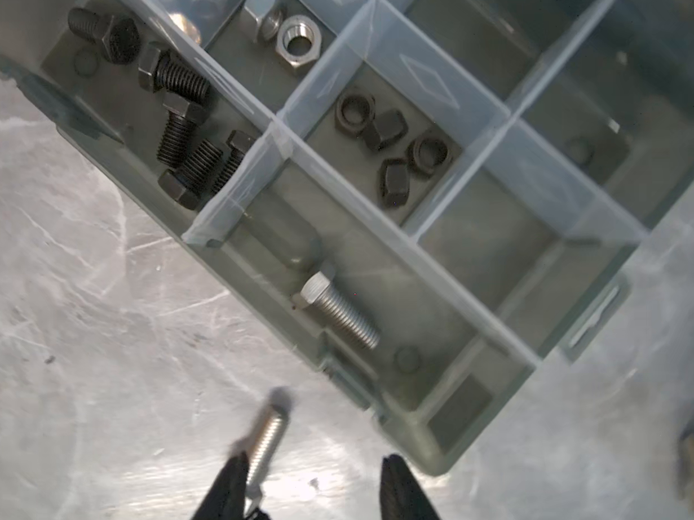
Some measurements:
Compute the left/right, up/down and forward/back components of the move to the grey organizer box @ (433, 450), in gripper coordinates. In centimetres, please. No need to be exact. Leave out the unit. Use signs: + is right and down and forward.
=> 6, 7, 6
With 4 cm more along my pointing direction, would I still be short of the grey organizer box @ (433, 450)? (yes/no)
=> Yes
